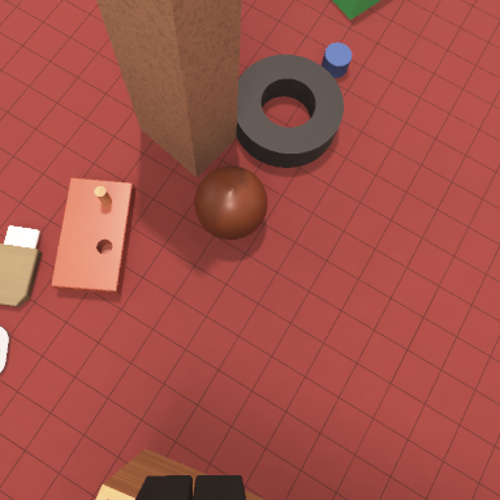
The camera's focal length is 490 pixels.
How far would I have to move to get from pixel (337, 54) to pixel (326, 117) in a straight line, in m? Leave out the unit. 0.049
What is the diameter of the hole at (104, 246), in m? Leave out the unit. 0.008
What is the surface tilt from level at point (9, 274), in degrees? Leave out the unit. 0
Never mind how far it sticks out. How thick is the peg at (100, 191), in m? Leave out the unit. 0.006
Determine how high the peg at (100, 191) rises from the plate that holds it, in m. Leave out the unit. 0.014
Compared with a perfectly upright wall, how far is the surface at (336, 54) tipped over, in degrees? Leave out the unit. 90
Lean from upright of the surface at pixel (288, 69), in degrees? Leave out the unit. 90
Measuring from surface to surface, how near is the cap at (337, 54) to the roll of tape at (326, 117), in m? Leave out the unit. 0.010
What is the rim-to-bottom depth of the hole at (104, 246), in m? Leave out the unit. 0.010
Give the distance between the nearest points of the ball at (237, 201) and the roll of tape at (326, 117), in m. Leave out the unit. 0.019
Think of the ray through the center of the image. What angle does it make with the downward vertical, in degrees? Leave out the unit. 15
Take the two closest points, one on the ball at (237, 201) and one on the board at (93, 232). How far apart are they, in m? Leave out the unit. 0.037
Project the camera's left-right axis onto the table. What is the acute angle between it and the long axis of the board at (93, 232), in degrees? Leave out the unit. 86
